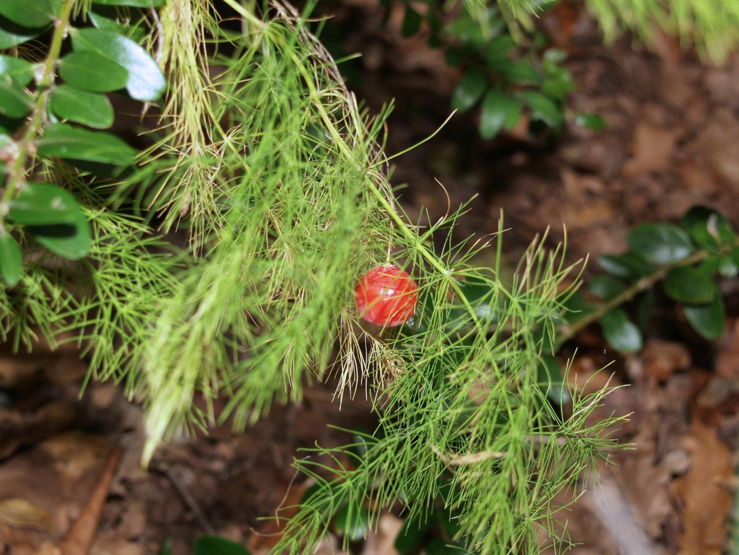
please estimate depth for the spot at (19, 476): The depth is 0.238m.
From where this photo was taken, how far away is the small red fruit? That's 0.163m.
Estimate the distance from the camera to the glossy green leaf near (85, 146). Close to 0.153m.
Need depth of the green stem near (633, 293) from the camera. 0.246m or so.
